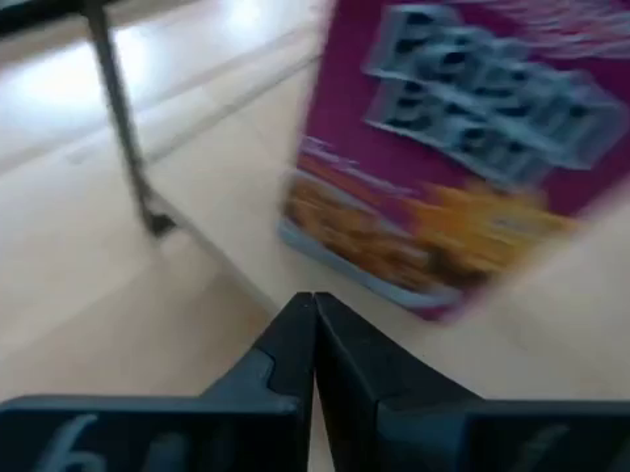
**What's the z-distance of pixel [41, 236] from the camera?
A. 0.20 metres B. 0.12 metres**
A

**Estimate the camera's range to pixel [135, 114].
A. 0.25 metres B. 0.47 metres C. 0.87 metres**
A

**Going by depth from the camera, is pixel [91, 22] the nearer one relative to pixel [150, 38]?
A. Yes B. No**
A

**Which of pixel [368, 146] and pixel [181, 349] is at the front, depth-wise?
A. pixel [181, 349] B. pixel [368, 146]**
B

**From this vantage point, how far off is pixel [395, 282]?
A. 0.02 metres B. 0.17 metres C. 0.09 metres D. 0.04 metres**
B

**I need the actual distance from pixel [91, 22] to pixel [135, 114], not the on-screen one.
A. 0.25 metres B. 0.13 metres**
B

